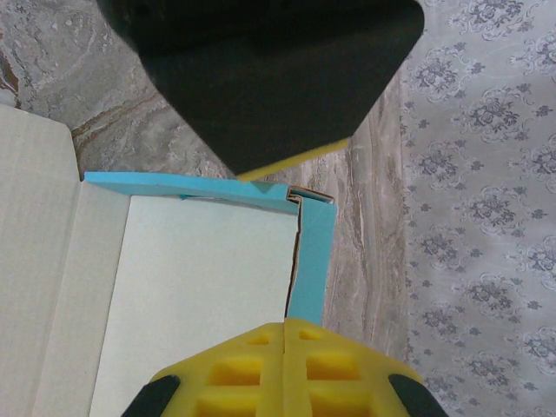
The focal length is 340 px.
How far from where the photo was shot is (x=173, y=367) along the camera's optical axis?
0.068m

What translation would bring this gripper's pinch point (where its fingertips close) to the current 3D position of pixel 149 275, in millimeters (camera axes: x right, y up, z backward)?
(-66, 2, -77)

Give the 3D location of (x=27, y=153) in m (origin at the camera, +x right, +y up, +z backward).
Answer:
(-0.117, 0.026, -0.156)

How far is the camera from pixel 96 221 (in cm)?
18.0

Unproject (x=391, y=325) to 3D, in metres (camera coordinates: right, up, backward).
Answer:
(0.152, -0.157, -0.457)

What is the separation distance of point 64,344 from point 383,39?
0.196m

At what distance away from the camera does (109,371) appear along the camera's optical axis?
0.587 ft

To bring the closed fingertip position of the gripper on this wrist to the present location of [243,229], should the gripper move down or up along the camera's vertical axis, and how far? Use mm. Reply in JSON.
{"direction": "up", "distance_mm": 27}

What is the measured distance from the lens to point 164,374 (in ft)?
0.213

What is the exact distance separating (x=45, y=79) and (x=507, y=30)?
44.5 cm

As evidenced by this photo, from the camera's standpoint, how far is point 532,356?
1.416 ft

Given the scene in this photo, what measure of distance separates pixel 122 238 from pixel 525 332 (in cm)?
48.9

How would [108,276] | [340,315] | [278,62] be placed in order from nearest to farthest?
[278,62]
[108,276]
[340,315]

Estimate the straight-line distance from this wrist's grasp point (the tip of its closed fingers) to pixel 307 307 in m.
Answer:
0.016

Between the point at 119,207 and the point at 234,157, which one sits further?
the point at 119,207

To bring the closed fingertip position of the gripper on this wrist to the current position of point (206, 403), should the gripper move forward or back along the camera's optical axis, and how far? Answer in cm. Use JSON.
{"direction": "back", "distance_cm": 3.4}

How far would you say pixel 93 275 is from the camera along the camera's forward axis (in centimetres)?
18.0

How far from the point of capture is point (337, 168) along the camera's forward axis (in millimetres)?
341

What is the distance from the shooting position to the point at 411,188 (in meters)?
0.488

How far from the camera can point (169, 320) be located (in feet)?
0.518

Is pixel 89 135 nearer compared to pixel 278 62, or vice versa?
pixel 278 62

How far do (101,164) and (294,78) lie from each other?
151 millimetres

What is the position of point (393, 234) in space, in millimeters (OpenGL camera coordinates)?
(149, -33, -444)

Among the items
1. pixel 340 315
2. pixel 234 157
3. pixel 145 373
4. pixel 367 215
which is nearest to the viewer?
pixel 234 157

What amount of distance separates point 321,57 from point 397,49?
0.063 feet

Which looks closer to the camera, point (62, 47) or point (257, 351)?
point (257, 351)

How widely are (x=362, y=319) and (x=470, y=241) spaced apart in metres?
0.186
